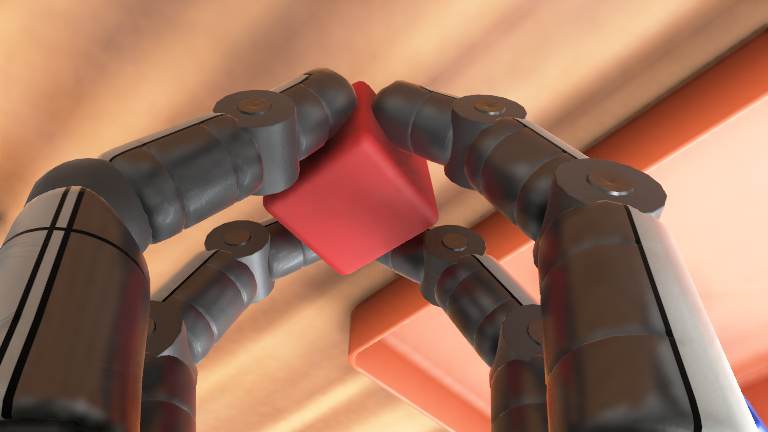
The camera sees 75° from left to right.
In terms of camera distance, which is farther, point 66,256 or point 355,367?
point 355,367

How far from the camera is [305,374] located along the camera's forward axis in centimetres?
28.3

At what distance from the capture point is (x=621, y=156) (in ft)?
0.594

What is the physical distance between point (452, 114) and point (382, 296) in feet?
0.467

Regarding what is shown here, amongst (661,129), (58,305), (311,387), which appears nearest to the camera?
(58,305)

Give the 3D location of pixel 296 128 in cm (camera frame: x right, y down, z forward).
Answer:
(-1.8, -1.8, 10.2)

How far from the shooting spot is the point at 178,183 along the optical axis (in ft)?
0.275

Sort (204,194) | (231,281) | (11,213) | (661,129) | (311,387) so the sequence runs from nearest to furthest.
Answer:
(204,194), (231,281), (661,129), (11,213), (311,387)

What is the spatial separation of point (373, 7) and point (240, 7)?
0.147ft

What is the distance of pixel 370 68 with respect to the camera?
181 mm

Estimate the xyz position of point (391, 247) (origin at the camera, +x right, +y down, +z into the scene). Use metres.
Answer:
(0.002, 0.008, 0.125)

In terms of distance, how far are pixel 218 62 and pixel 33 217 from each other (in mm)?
125

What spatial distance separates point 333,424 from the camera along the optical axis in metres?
0.313

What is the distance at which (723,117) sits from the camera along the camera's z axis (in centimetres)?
16.0

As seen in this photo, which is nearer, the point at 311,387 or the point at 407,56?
the point at 407,56

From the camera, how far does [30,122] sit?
191 mm

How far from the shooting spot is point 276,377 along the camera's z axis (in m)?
0.285

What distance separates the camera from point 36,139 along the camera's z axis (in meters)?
0.196

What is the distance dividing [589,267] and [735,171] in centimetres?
18.5

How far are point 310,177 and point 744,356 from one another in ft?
0.931

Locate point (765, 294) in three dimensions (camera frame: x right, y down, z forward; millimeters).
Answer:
(189, 39, 247)

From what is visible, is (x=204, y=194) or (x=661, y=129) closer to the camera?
(x=204, y=194)

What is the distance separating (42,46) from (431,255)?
157 mm
